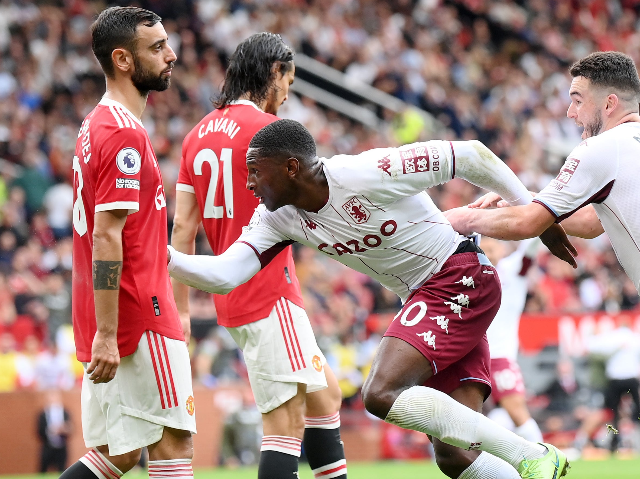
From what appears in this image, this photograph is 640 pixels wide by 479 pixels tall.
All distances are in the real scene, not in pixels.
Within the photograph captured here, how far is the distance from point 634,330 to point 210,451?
7446 mm

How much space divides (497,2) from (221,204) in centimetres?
4278

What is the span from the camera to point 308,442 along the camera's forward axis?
11.5 meters

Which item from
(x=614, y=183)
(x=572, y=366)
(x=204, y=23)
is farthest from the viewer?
(x=204, y=23)

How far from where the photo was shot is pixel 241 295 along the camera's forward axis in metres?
10.8

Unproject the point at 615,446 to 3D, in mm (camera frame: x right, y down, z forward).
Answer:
(4816, 3372, 32916)

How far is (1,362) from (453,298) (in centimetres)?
2061

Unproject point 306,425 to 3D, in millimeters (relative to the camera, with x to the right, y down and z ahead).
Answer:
(-76, 1058, 11542)

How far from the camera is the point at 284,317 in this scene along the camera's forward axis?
10.8 m

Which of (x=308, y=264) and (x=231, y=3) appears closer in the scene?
(x=308, y=264)

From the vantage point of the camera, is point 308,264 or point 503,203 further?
point 308,264

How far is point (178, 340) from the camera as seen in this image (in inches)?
366

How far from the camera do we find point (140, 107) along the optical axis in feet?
31.6

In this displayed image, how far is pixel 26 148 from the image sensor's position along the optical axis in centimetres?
3408

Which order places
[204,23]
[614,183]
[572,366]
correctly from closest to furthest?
[614,183], [572,366], [204,23]

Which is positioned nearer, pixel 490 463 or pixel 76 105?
pixel 490 463

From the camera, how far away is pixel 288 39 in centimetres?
4276

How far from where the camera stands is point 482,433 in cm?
908

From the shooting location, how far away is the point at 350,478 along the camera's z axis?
2515 cm

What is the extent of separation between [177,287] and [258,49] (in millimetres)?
1418

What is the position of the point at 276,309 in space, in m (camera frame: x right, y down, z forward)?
(-0.23, 0.38, 10.83)

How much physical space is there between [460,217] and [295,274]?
1.79 metres

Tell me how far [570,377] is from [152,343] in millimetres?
24067
